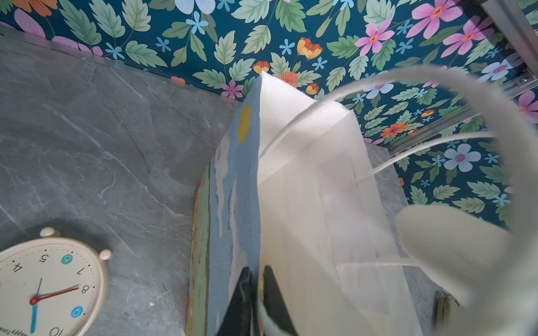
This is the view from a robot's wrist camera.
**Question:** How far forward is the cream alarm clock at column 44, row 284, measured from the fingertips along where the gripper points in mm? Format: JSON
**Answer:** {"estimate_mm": 78}

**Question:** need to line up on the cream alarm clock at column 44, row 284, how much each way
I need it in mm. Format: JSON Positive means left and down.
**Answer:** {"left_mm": 244, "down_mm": 118}

